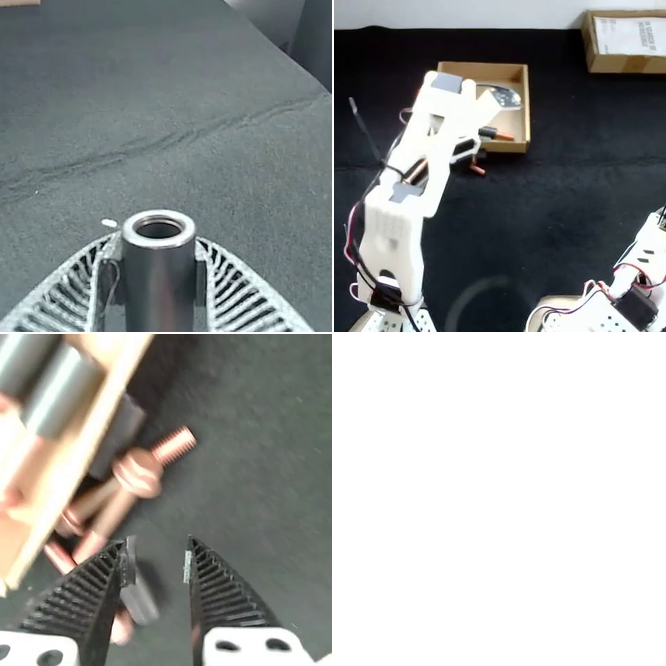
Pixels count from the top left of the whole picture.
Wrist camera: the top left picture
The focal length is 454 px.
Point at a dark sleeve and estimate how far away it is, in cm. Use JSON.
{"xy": [156, 289], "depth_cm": 12.0}
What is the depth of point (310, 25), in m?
0.653
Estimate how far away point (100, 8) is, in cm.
48.4
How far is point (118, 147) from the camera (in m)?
0.343
